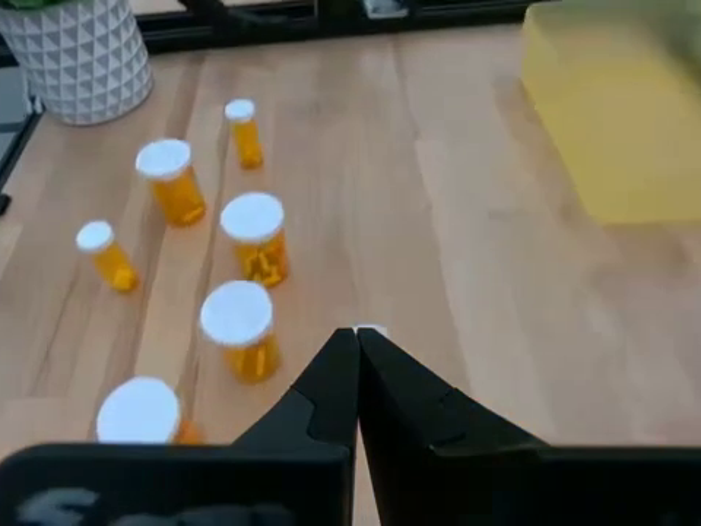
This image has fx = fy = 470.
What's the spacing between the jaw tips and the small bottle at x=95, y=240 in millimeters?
285
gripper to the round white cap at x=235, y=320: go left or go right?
left
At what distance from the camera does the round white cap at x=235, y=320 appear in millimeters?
283
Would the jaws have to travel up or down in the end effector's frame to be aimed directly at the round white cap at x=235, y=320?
down
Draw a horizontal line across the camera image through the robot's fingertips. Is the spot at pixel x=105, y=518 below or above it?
below
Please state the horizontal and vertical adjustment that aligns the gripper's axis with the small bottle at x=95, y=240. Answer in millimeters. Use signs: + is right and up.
(-164, -47)
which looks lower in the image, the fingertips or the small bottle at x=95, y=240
the fingertips
